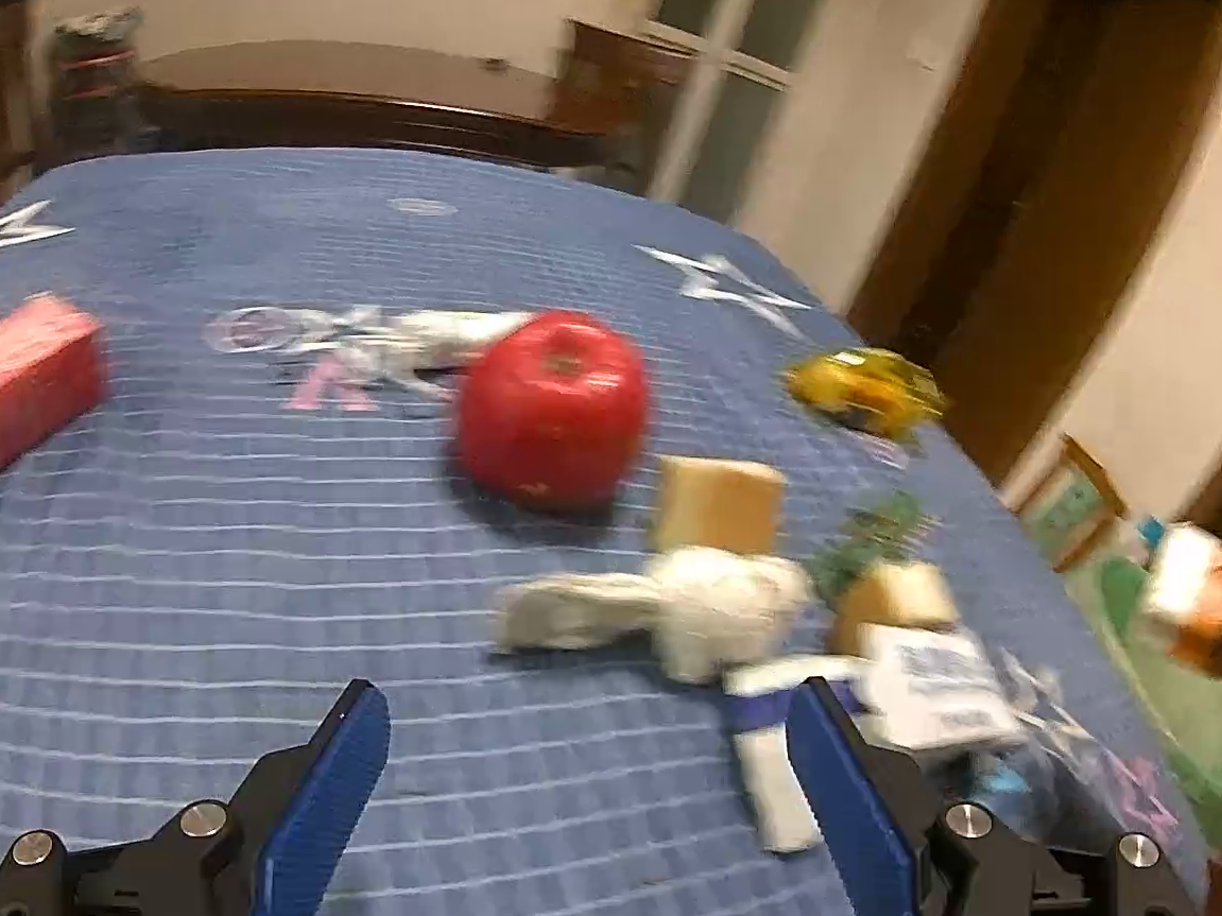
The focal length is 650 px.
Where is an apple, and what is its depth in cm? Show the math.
Position in the image: (555, 402)
Endpoints: (552, 312), (552, 510)
Apparent span = 510 - 312 = 198 px
Actual span: about 7.3 cm
Depth = focal length * actual span / apparent span = 650 * 7.3 / 198 = 24.0 cm
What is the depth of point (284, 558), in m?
0.195
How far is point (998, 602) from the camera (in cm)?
29.6
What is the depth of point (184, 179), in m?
0.406
